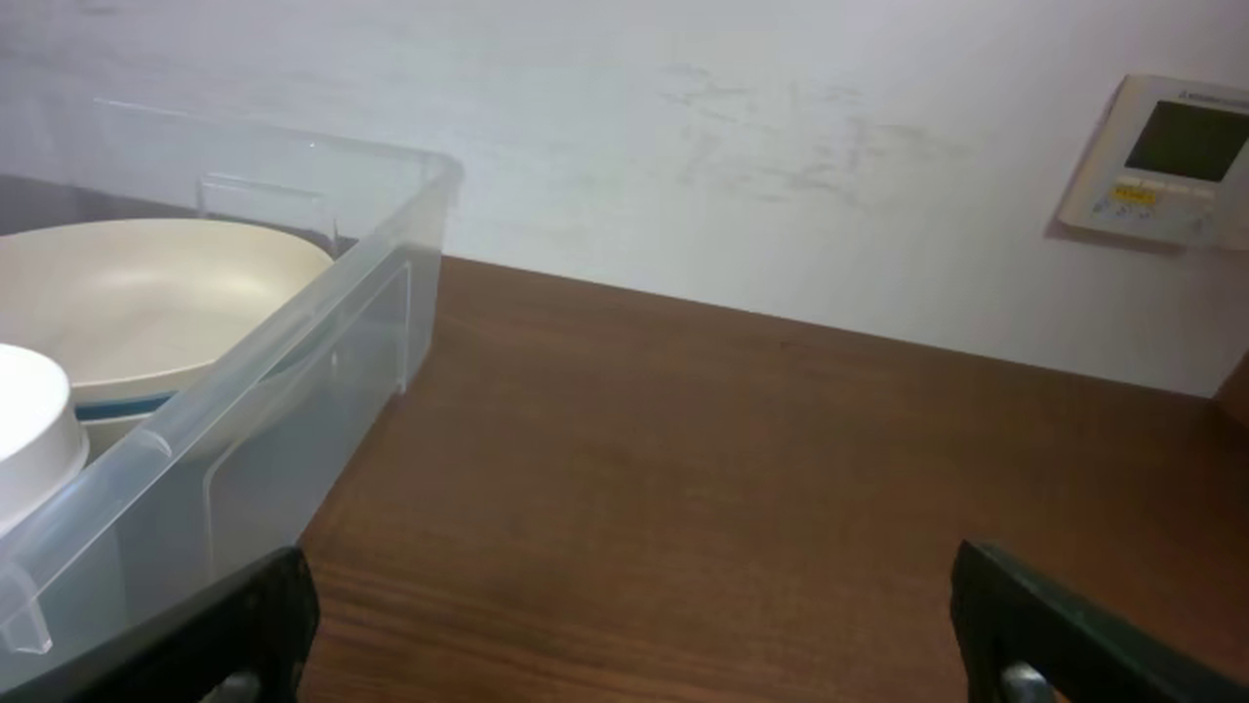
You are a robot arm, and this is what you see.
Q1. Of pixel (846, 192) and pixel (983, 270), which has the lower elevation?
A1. Pixel (983, 270)

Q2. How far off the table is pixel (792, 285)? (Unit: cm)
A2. ~3.5 cm

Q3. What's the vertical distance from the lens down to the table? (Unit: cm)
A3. ~25.0 cm

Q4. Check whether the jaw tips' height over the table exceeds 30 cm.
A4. No

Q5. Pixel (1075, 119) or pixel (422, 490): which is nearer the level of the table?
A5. Pixel (422, 490)

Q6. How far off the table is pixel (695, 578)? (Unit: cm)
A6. ~0.0 cm

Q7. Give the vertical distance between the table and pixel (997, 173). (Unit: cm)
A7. ~17.2 cm

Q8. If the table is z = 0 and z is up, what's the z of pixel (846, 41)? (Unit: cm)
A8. ~25.1 cm

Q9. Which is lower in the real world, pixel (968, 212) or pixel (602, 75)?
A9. Pixel (968, 212)

